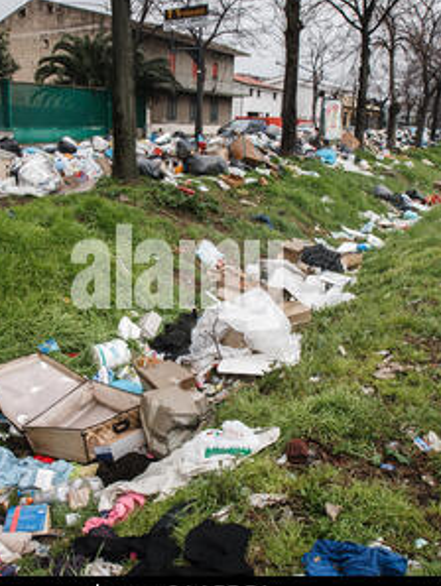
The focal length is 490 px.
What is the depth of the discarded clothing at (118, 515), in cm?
256.4
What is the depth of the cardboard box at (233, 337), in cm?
433.6
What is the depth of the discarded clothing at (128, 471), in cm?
300.4
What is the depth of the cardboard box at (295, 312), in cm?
481.6
